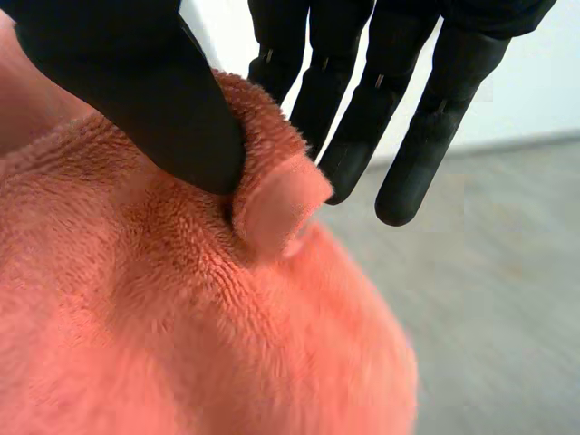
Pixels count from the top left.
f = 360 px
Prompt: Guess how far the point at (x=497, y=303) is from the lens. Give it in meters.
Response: Estimated at 0.612 meters.

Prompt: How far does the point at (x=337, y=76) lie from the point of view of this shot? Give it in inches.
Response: Its depth is about 5.5 inches.

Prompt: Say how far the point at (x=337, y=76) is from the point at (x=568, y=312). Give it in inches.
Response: Just about 25.7 inches.

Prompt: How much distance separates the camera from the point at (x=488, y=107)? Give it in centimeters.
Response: Looks like 76.3 centimeters.

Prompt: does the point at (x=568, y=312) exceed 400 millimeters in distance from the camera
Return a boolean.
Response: True

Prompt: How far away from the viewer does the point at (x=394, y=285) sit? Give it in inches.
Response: Maybe 26.8 inches.

